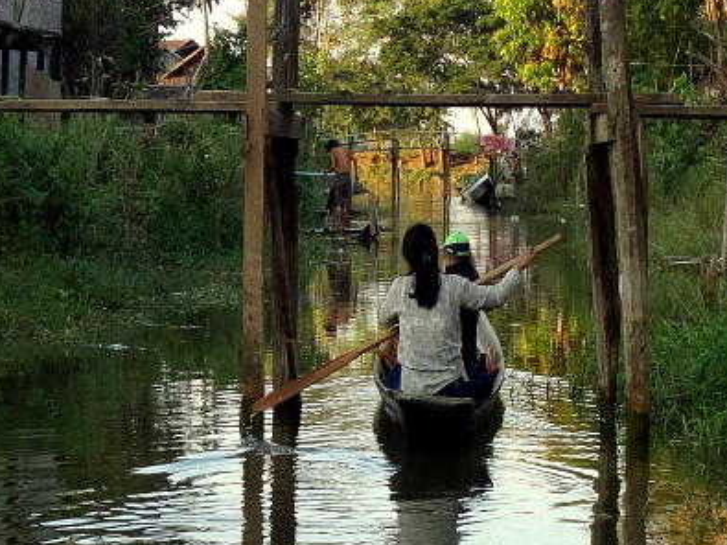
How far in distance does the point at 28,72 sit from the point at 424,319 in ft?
51.2

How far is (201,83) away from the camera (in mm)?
31187

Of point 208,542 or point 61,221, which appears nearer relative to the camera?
point 208,542

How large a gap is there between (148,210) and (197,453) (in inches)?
453

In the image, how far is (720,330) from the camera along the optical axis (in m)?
10.5

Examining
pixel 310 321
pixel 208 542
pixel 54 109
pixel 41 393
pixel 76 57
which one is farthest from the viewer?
pixel 76 57

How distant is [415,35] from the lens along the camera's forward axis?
44764 millimetres

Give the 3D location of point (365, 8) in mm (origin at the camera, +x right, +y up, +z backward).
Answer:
(49, 7209, -46073)

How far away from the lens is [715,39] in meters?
26.1

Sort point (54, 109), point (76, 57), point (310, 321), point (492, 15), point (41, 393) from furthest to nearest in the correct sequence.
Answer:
point (492, 15)
point (76, 57)
point (310, 321)
point (41, 393)
point (54, 109)

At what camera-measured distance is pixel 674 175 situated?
83.7 ft

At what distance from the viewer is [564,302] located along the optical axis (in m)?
19.7

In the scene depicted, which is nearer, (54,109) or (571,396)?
(54,109)

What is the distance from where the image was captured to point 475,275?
11.6 metres

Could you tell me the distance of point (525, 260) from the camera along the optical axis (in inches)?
416

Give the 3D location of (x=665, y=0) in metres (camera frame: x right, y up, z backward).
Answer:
(5.30, 4.76, -29.49)

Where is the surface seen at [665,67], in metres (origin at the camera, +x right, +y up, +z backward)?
(5.05, 3.43, -28.14)

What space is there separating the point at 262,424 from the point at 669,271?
7362 millimetres

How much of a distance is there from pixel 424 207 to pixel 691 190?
1869 centimetres

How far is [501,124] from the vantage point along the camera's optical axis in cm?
4956

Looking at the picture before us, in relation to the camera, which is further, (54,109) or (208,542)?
(54,109)

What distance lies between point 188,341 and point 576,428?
18.0 feet

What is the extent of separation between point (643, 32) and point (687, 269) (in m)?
14.0
